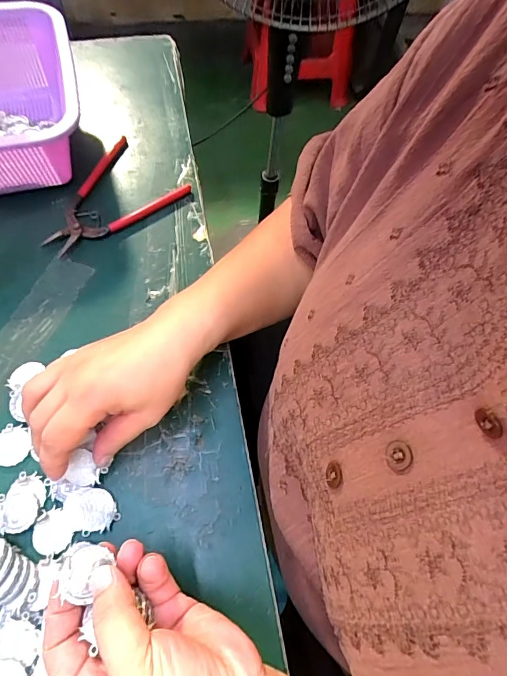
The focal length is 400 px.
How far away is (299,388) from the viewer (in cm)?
23.9

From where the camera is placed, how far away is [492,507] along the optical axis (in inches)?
5.90

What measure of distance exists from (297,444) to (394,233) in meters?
0.131

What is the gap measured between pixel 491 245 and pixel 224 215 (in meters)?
1.479

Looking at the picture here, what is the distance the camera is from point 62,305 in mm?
367

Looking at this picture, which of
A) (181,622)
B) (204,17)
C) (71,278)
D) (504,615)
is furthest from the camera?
(204,17)

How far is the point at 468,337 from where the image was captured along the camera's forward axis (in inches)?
6.79

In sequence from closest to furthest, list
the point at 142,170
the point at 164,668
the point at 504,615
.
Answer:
the point at 504,615, the point at 164,668, the point at 142,170

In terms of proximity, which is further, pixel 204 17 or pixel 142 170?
pixel 204 17

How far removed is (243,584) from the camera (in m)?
0.278

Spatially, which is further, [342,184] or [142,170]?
[142,170]

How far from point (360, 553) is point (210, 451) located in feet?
0.508

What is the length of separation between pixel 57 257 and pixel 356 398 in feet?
1.047

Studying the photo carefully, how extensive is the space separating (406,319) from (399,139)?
0.100 m

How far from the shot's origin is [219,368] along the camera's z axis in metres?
0.346

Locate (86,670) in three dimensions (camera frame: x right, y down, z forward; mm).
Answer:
(-81, 161, 195)

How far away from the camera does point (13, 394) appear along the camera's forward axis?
31.8cm

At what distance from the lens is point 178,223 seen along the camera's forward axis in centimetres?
41.2

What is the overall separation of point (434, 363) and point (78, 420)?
0.203 metres

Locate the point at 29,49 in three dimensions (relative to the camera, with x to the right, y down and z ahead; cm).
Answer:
(-25.1, -32.4, 45.1)

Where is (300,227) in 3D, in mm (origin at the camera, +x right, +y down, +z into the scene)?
(37, -87, 316)

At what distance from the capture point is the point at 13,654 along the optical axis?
0.814 ft

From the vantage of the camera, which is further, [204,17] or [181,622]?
[204,17]
